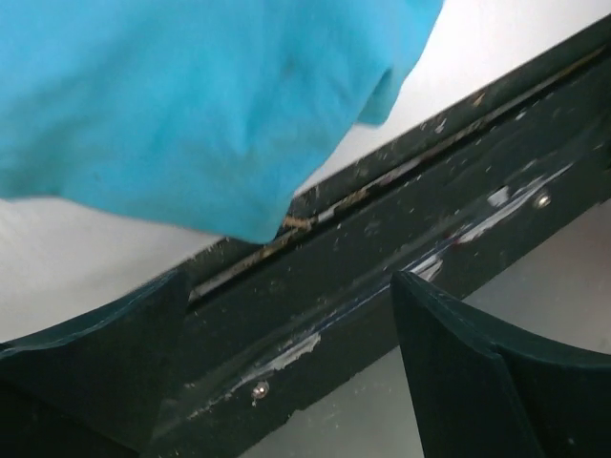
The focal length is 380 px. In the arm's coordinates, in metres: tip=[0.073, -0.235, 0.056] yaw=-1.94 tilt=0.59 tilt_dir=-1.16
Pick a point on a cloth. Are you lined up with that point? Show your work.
Cloth: pixel (187, 114)
Spot straight below the gripper: (262, 243)
Gap right in the picture ≈ -0.025 m
Gap up in the picture ≈ 0.060 m
Picture right, in the arm's axes = (cos(yaw), sin(yaw)) = (cos(-1.94), sin(-1.94)) = (-0.361, -0.933)
Picture up, in the arm's axes = (-sin(yaw), cos(yaw)) = (0.933, -0.361)
Move = gap right · picture right + gap up · picture up = -0.025 · (-0.361, -0.933) + 0.060 · (0.933, -0.361) = (0.065, 0.002) m
Target = tip + move = (0.073, -0.235) + (0.065, 0.002) = (0.138, -0.233) m
Distance to move = √(0.065² + 0.002²) = 0.065 m
Lined up (within 0.02 m)? 0.065 ≥ 0.02, so no
